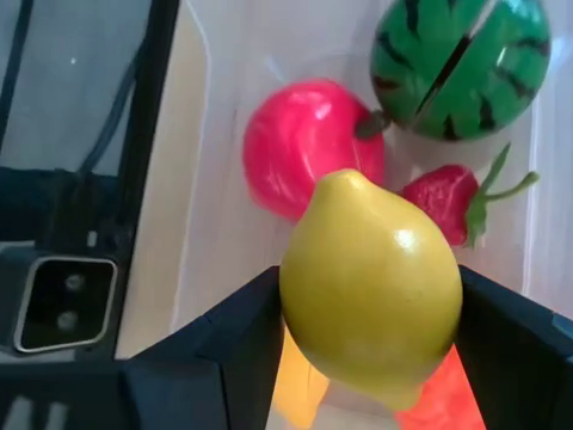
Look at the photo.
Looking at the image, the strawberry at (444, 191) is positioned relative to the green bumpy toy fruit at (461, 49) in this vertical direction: down.
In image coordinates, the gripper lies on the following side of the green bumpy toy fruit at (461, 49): left.
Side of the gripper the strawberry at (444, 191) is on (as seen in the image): right
